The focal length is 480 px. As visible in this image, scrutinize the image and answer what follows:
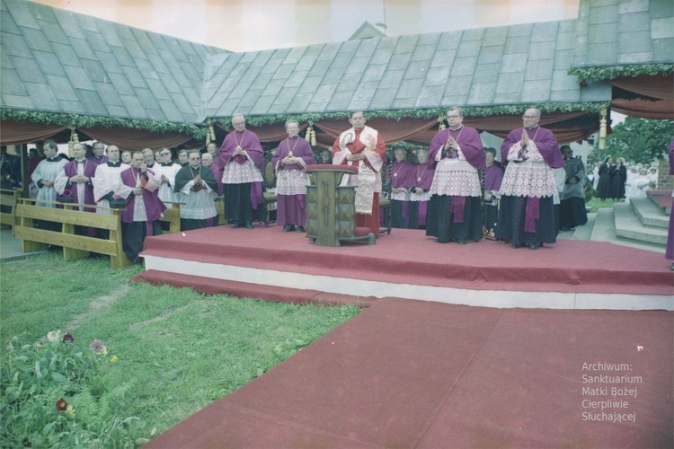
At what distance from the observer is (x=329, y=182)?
6.48m

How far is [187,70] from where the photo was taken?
1420 centimetres

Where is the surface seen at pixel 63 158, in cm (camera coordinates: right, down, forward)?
(-574, -139, 1014)

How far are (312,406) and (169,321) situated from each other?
2.81 metres

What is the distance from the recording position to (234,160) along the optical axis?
8.55 m

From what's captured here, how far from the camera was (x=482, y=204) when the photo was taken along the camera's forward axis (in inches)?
307

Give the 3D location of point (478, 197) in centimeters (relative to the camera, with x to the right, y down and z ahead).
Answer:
(203, -39, 694)

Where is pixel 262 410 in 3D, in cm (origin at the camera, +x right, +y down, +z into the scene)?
(-44, 112, 289)

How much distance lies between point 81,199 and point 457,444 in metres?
8.77

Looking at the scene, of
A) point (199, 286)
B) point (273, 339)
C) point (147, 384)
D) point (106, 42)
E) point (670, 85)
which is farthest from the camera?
point (106, 42)

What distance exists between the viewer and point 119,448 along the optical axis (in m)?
2.61

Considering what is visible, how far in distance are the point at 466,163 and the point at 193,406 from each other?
193 inches

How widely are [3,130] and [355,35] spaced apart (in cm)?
2019

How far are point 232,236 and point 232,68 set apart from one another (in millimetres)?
8459

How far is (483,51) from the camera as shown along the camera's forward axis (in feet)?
36.7

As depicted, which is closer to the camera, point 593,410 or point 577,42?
point 593,410

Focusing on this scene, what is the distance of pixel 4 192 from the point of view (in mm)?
13008

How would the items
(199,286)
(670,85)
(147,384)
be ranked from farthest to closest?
1. (670,85)
2. (199,286)
3. (147,384)

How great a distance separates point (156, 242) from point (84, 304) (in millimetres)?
1593

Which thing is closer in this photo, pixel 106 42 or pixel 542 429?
pixel 542 429

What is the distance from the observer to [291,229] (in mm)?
8531

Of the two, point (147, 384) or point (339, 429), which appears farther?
point (147, 384)

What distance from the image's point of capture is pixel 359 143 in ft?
24.2
